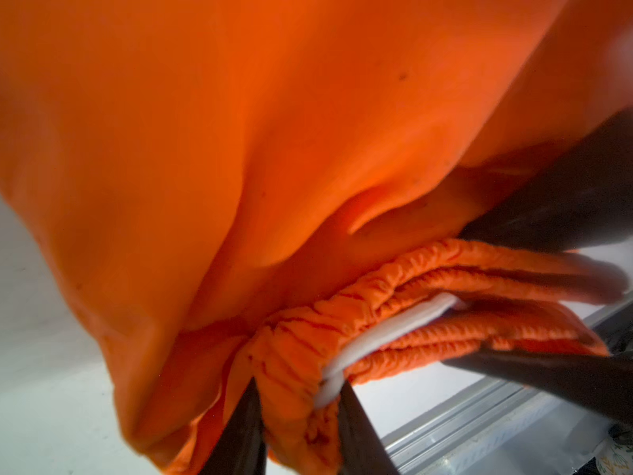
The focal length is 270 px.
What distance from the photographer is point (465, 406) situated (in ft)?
0.80

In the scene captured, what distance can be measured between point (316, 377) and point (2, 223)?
0.10 metres

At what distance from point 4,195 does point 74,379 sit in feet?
0.22

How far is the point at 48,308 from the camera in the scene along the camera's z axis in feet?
0.26

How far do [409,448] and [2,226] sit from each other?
0.936ft

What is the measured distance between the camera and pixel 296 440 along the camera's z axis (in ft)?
0.25

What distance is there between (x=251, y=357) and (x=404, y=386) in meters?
0.14

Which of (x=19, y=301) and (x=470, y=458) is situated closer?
(x=19, y=301)

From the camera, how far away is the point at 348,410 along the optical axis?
7.5 centimetres

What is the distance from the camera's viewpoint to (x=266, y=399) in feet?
0.26

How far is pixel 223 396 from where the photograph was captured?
88 mm

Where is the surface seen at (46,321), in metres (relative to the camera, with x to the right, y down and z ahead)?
(-0.088, 0.025, 0.081)

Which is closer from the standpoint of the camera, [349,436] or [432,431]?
[349,436]

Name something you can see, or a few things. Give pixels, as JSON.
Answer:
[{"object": "elastic waistband", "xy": [437, 264]}, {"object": "white drawstring", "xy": [388, 329]}]

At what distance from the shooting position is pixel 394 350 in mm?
97

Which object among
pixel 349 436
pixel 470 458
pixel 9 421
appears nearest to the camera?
pixel 349 436

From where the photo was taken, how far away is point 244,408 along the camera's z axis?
74 millimetres

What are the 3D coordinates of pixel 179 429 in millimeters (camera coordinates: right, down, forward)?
(-45, 58, 84)
